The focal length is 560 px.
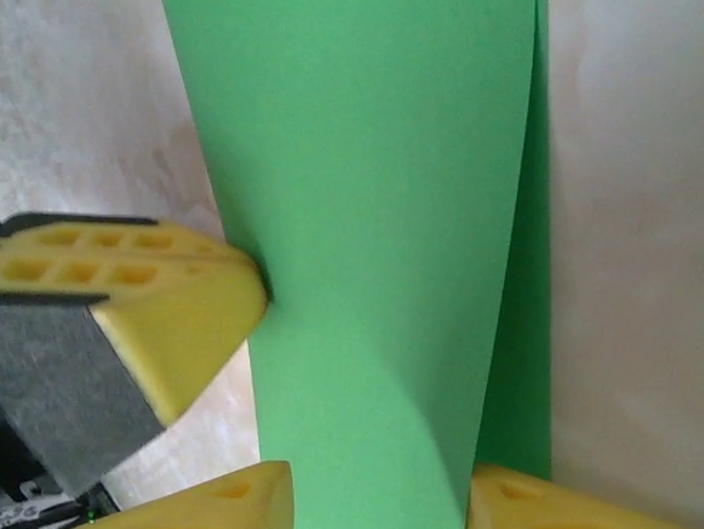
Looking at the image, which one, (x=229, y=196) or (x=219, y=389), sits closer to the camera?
(x=229, y=196)

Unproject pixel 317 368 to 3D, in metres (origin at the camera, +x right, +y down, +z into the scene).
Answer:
(-0.008, 0.026, 0.138)

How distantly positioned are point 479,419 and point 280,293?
0.208ft

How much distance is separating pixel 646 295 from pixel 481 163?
1.18 inches

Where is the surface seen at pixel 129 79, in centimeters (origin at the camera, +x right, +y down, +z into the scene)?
(-7.0, -5.8, 18.1)

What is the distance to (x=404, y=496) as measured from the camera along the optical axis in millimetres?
123

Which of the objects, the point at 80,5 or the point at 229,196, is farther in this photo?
the point at 80,5

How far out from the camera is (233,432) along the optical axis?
19.8 cm

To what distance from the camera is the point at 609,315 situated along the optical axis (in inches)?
2.96

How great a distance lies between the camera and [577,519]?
0.07 meters

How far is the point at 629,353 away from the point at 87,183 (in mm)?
239

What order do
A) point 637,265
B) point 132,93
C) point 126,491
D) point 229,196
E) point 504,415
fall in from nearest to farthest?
point 637,265
point 504,415
point 229,196
point 132,93
point 126,491

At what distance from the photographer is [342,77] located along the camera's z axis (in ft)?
0.34

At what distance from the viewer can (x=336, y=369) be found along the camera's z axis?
0.434ft

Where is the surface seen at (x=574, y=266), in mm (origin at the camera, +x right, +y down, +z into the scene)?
(31, 0, 77)

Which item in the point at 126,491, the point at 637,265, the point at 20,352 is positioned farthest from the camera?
the point at 126,491

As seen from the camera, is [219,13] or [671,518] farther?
[219,13]

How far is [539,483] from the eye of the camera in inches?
3.10

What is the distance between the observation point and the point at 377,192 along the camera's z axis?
0.345 feet

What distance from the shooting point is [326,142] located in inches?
4.45

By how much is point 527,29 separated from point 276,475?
7.2 cm

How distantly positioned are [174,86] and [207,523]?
0.405ft
